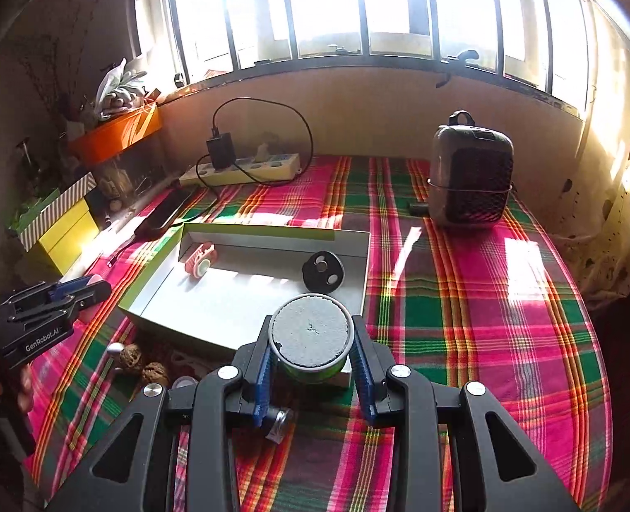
Find the distance between the spot at pixel column 474, row 179 and the camera. No need to be exact.
=> Approximately 24 cm
How far away does the round tin at column 311, row 338 sit from the point where this was shot? No need to be exact.
=> Approximately 10 cm
The spot at pixel column 244, row 170 or the spot at pixel column 196, row 338, farther from camera?
=> The spot at pixel column 244, row 170
I'd like the distance from the camera to the spot at pixel column 126, row 308. No need to be exact.
=> Approximately 22 cm
which one closer to camera, the spot at pixel column 357, row 279 or the spot at pixel column 228, row 58?
=> The spot at pixel column 357, row 279
distance from the round tin at column 311, row 338 to the spot at pixel column 474, row 179? No need to be exact.
=> Approximately 27 cm
